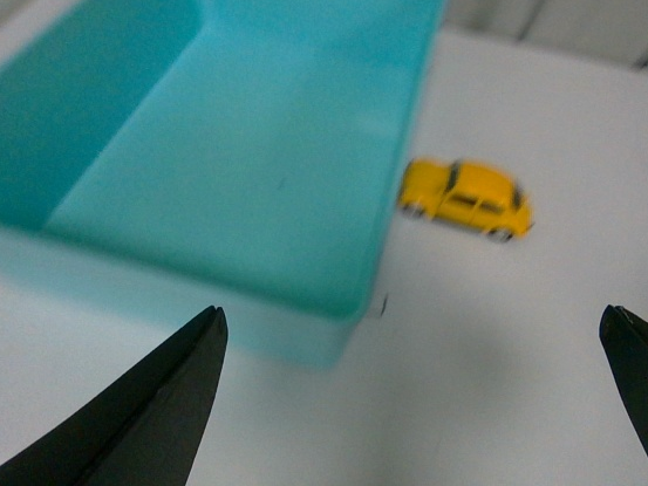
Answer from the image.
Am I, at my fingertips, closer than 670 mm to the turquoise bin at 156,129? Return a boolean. true
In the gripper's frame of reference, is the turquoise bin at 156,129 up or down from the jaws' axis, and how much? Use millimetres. It's 69 mm down.
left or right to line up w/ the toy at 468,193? Right, I think.
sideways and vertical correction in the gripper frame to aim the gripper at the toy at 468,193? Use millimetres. Shift 66 mm right and 90 mm down.
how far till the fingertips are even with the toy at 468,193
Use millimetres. 224 mm forward.
